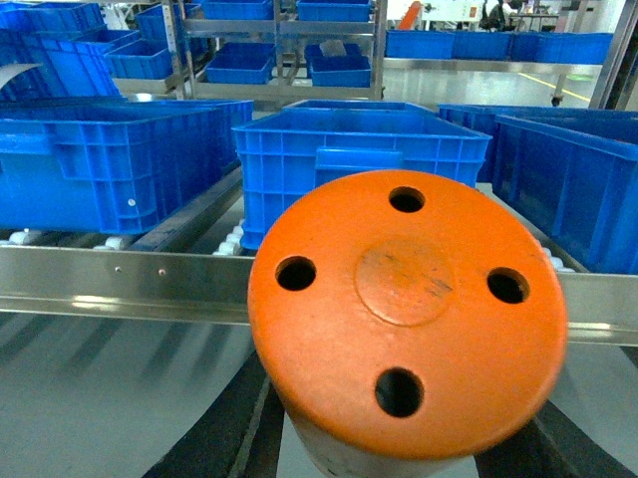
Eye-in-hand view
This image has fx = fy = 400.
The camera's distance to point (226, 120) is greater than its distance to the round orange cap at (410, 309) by 94.9 cm.
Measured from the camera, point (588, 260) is 52.1 cm away.
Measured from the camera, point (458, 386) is 6.4 cm away.
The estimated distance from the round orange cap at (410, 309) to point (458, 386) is 1.4 cm.
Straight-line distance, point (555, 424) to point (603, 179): 52.1 cm.
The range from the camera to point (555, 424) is 7.0 cm.
